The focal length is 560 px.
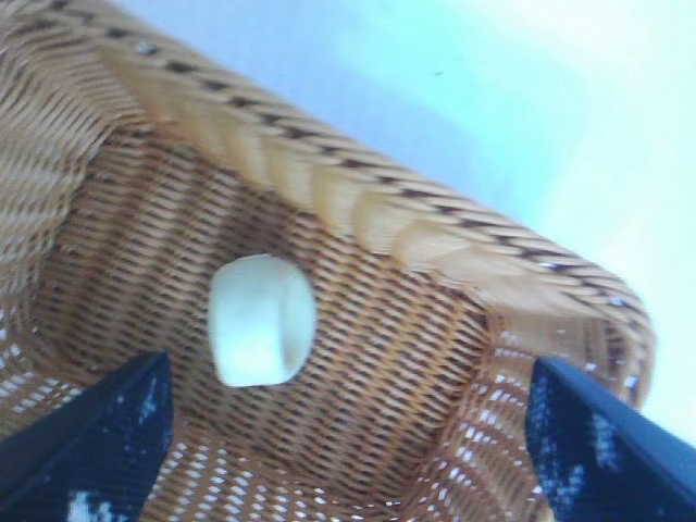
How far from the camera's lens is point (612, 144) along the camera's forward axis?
283 mm

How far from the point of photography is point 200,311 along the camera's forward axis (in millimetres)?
283

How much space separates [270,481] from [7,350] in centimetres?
14.4

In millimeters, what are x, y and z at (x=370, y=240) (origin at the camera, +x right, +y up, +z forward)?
(9, 3, 272)

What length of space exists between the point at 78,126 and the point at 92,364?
118 mm

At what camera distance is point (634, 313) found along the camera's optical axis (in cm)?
20.7

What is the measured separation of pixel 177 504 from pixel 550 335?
0.19 meters

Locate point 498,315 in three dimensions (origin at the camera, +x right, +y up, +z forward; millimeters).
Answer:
(74, -34, 280)

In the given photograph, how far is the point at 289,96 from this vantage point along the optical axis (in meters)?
0.28

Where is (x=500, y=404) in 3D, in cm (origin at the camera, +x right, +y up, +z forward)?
(7.1, -7.5, 26.8)

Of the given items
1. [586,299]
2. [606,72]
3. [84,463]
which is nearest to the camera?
[84,463]

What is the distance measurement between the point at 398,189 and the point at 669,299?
0.578ft

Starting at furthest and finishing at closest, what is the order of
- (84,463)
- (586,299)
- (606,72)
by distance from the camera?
1. (606,72)
2. (586,299)
3. (84,463)

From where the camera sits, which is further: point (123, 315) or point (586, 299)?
point (123, 315)

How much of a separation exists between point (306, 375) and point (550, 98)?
0.19 meters

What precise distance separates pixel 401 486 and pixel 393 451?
0.76 inches

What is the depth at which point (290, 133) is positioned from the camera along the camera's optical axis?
0.657 ft

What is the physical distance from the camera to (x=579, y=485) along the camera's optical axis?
100 mm

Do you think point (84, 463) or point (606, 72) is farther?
point (606, 72)

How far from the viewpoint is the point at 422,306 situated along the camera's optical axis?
0.28 m

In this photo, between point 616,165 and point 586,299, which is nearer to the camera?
point 586,299

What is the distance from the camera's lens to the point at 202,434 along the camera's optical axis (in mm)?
286

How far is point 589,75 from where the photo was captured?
281 millimetres
